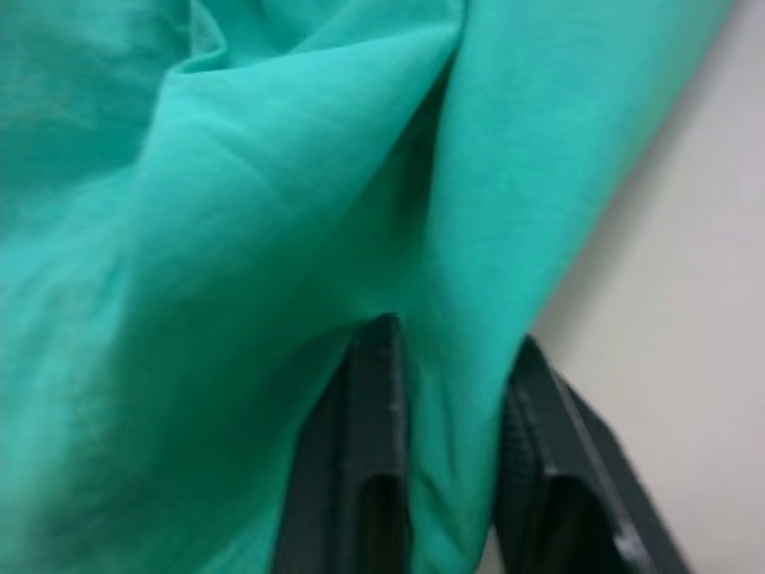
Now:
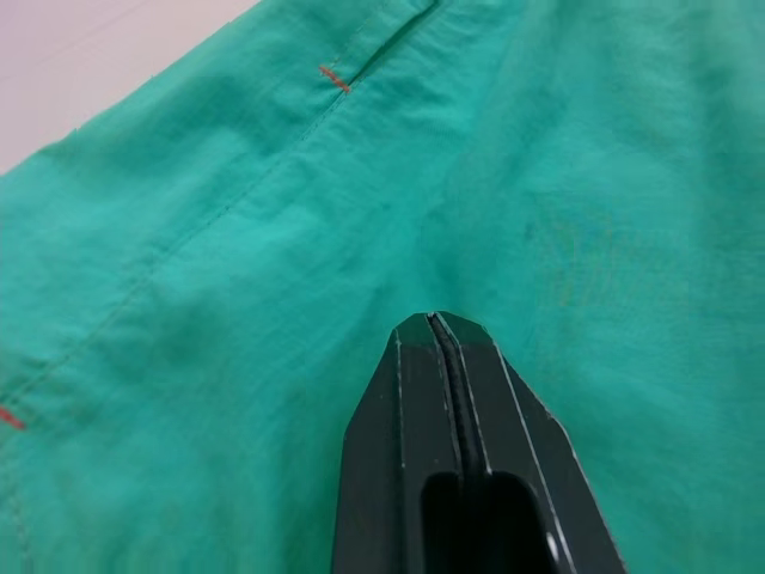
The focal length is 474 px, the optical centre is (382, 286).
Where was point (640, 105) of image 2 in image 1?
out of view
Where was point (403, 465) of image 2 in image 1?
on the gripper
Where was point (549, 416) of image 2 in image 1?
on the gripper
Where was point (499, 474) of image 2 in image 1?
on the gripper
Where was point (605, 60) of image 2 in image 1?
out of view
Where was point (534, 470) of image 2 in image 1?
on the gripper
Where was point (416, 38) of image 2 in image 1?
out of view
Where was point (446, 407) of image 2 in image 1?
on the gripper
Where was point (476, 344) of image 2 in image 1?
on the gripper
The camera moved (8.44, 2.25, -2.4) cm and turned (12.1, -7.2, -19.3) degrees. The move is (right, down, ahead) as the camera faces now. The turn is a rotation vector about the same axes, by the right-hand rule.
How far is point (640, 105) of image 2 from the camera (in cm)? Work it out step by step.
Match in image 1: out of view, so can't triangulate
Depth ≈ 11.7 cm
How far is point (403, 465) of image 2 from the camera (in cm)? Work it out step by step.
Match in image 1: it moves with the camera, so can't triangulate
Depth ≈ 5.7 cm
